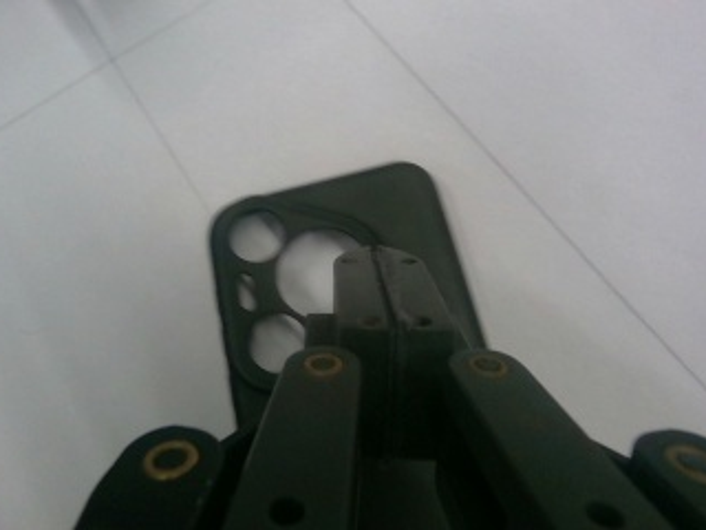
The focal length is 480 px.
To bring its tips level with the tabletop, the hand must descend 1.7 in.
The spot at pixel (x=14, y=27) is 0.0 in above the tabletop.
